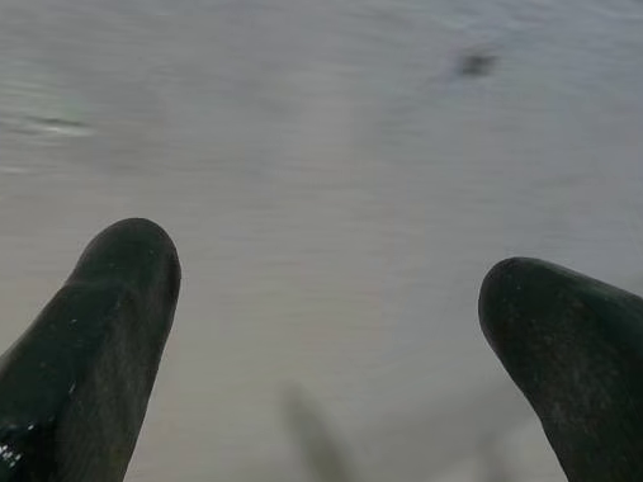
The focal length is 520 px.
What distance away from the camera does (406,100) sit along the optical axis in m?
0.147

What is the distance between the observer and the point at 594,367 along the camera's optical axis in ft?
0.241

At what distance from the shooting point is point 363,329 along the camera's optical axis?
8.15 inches

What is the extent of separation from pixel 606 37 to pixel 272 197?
104 millimetres

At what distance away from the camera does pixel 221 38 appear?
0.414 feet

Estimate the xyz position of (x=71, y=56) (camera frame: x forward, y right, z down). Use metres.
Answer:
(0.122, -0.061, -0.045)

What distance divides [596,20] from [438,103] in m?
0.046

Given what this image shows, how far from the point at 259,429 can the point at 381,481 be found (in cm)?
9.1

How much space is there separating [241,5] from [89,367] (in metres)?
0.094

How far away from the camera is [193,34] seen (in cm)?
12.4

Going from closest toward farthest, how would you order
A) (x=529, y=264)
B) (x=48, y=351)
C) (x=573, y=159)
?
1. (x=48, y=351)
2. (x=529, y=264)
3. (x=573, y=159)

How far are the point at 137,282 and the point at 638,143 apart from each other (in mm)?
162

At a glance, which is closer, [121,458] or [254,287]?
[121,458]

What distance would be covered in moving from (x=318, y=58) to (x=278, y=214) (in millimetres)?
52

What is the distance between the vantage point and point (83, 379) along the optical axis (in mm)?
59

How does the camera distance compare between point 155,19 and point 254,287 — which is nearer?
point 155,19

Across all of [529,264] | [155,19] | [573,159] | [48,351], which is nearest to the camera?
[48,351]

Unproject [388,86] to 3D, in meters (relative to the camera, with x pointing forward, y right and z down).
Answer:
(0.143, 0.018, -0.042)

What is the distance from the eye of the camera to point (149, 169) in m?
0.146

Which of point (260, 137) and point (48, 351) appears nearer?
point (48, 351)

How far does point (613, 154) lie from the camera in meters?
0.170

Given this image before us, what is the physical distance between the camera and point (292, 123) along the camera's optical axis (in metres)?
0.145

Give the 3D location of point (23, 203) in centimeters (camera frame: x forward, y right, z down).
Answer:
(14.7, -8.7, -1.1)
